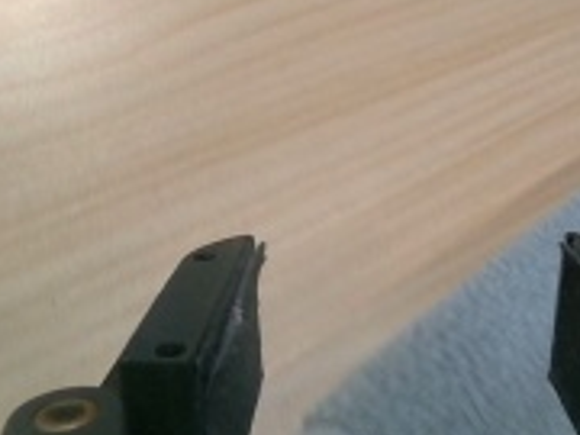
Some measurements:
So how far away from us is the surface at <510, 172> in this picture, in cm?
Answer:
19.6 cm from the camera.
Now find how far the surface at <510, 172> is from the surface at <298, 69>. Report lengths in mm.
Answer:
Straight line: 67 mm.
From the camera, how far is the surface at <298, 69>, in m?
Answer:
Approximately 0.202 m.
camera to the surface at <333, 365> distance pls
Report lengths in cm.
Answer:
15.0 cm from the camera.
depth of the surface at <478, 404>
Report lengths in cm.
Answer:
About 13.3 cm from the camera.
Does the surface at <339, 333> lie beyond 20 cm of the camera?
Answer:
no
